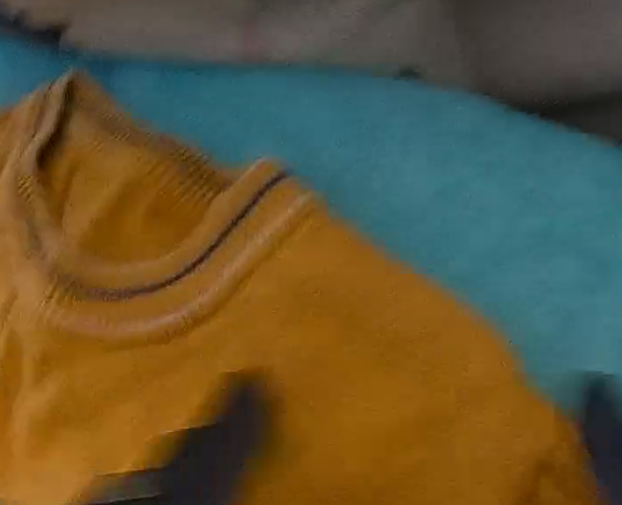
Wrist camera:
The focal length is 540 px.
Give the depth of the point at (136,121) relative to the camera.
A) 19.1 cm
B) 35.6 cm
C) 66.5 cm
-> A
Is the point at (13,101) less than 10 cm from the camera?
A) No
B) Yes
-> A
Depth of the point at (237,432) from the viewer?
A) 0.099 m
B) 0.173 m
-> A
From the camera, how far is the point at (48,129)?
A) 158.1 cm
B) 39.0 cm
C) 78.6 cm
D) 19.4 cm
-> D
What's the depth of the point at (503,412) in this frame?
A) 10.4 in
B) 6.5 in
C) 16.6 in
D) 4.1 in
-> D
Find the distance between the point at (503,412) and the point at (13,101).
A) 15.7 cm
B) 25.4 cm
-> B
